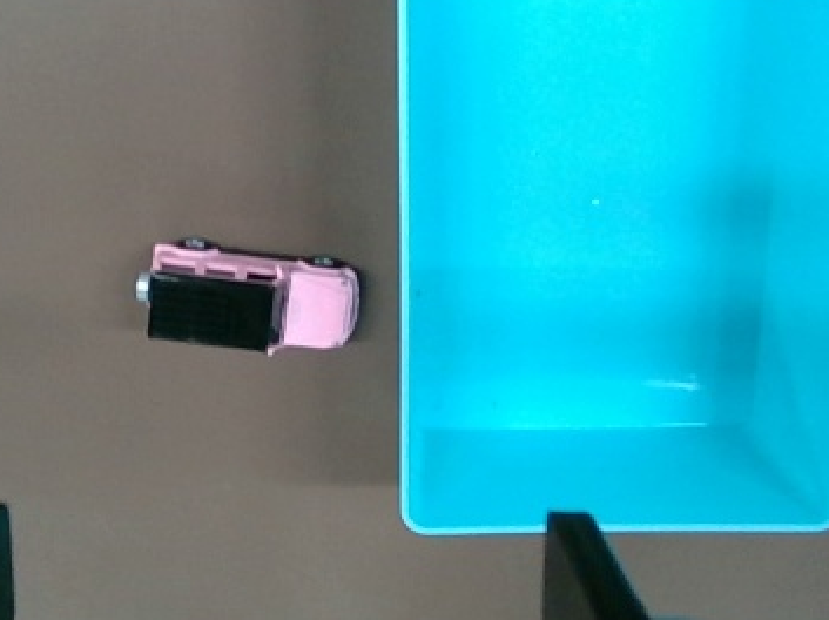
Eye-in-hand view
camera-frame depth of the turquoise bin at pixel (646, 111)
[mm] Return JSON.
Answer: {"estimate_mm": 542}
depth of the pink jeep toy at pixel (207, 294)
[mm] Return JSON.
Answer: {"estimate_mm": 527}
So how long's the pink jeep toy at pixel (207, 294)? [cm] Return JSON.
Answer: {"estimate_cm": 13.2}
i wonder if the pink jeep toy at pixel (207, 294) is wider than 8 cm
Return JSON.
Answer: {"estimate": false}
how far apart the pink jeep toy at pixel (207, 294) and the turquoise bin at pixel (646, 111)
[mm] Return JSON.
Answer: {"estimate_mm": 281}
